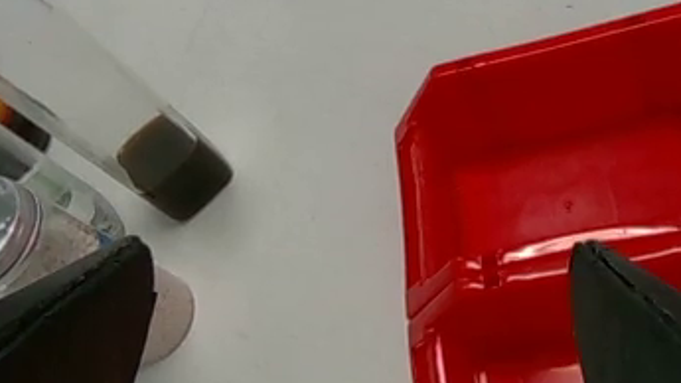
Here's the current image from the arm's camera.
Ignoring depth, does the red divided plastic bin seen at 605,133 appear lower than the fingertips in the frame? no
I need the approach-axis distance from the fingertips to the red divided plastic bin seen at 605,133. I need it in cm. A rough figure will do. about 21 centimetres
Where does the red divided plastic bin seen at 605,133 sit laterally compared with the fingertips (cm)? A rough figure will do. 12 centimetres right
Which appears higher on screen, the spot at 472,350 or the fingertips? the fingertips
